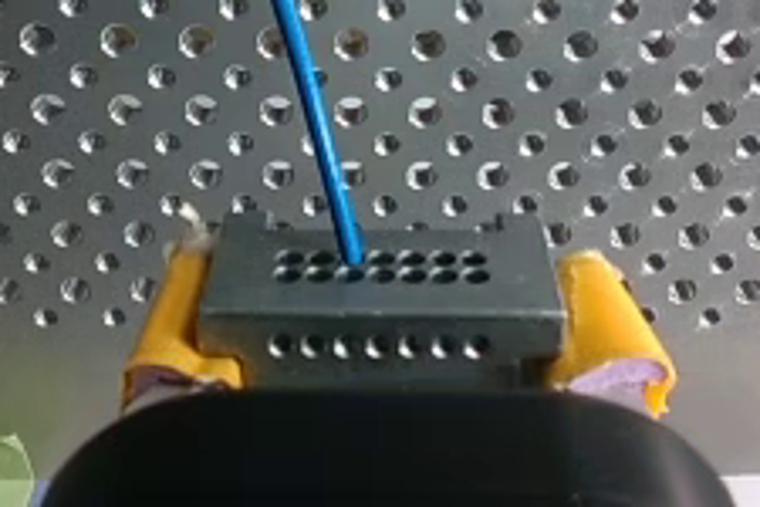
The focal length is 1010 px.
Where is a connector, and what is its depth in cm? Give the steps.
Position in the image: (380, 302)
Edge pixels: (200, 302), (559, 302)
Span in the image = 559 - 200 = 359 px
True span ≈ 4.0 cm
Depth = focal length × true span / span in the image = 1010 × 4.0 / 359 = 11.3 cm
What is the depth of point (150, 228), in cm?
29.4
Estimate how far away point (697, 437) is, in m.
0.34
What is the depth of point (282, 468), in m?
0.08
